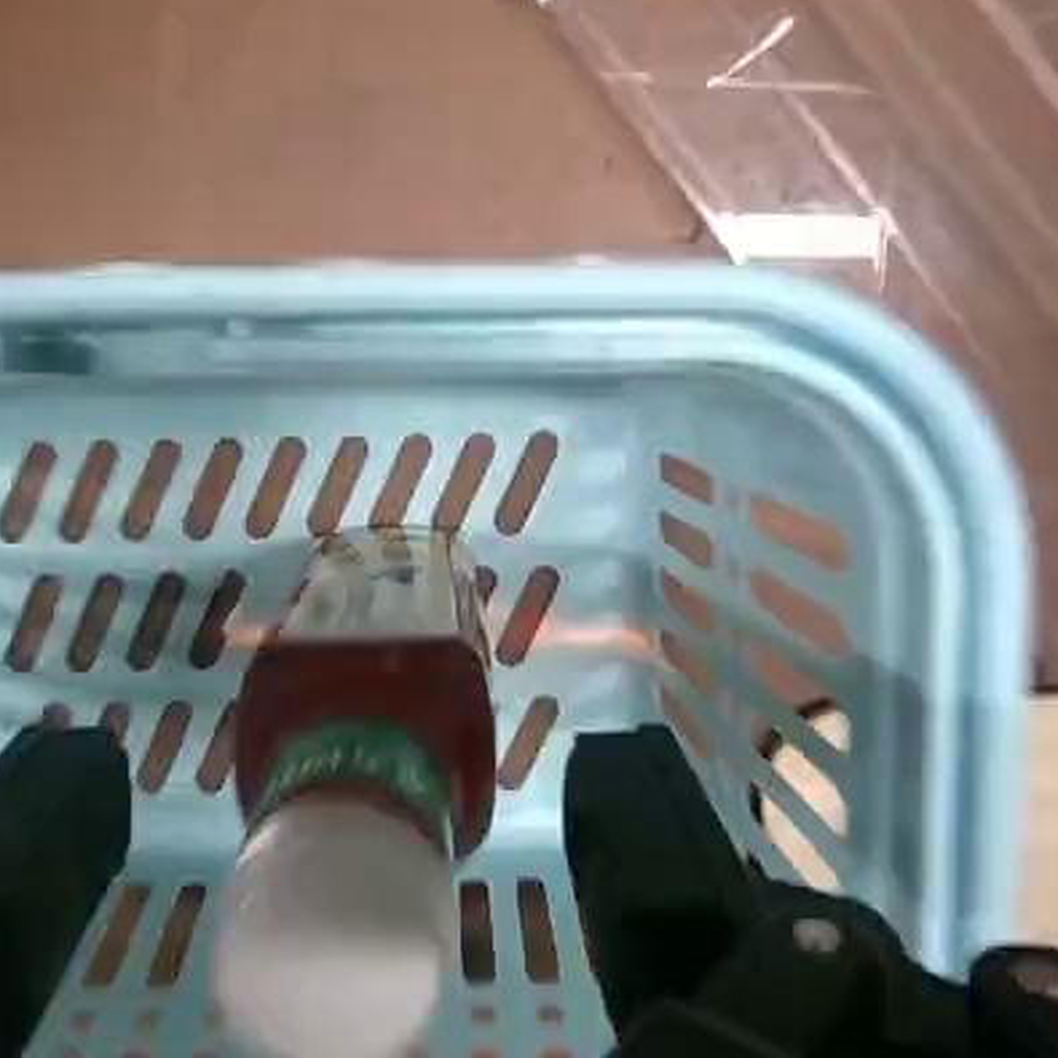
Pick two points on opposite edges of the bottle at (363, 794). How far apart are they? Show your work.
Actual span ≈ 5.7 cm
Endpoints: (238, 783), (491, 806)
Span in pixels = √((491 − 238)² + (806 − 783)²) = 254 px
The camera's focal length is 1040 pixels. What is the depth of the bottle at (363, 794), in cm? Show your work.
Depth = focal length × actual span / span in pixels = 1040 × 5.7 / 254 = 23.3 cm
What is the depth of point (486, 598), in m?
0.364
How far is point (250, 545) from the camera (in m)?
0.364
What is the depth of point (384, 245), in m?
0.354
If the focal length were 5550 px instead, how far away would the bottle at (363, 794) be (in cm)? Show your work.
Depth = focal length × actual span / span in pixels = 5550 × 5.7 / 254 = 124.5 cm
